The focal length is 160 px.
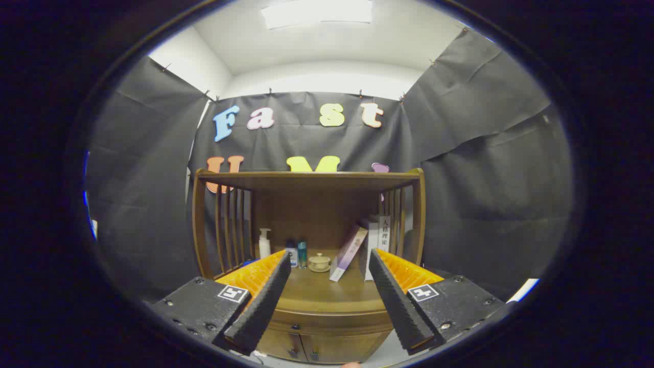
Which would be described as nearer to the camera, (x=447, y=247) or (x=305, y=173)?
(x=305, y=173)

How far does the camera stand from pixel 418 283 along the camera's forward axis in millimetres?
77

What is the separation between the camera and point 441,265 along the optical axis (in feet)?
2.111

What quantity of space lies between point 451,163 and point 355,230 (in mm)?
674

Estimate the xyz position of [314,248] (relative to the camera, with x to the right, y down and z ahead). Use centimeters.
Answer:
(-7.0, 29.3, 62.7)

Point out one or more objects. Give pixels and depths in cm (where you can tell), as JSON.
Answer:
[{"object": "small dark knob", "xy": [295, 326]}, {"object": "worktop", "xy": [327, 294], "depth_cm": 38.0}, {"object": "brown wooden cabinet", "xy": [311, 204], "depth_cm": 64.5}]

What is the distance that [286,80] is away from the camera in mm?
1342

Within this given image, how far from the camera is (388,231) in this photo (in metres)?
0.467

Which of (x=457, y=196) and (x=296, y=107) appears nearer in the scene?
(x=457, y=196)

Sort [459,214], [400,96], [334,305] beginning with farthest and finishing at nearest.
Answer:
1. [400,96]
2. [459,214]
3. [334,305]

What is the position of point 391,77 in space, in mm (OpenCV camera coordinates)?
(720, -1512, 1454)

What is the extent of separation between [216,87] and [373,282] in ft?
7.282

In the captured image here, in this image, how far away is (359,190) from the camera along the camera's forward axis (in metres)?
0.573

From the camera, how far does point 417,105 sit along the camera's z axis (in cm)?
102.6

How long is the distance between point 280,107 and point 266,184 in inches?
43.07

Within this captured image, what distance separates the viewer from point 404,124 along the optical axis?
3.999 ft

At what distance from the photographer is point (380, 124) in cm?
122.0

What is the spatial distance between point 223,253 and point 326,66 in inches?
86.82
